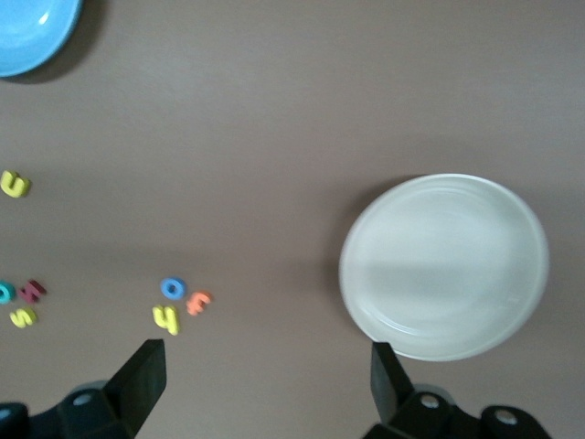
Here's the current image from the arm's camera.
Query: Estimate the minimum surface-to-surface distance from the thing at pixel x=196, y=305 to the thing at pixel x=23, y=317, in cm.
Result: 19.5
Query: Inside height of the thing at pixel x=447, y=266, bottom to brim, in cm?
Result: 1.9
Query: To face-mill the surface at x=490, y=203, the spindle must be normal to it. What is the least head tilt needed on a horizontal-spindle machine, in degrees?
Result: 61
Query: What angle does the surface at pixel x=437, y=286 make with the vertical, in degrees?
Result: 89
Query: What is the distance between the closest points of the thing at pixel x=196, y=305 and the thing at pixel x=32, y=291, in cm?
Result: 17.7
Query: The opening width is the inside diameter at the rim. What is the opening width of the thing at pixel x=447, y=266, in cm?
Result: 19.0
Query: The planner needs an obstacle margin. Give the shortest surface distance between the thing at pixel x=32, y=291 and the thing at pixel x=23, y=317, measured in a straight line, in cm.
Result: 1.3
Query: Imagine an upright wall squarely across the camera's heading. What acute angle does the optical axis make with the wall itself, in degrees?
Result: 14
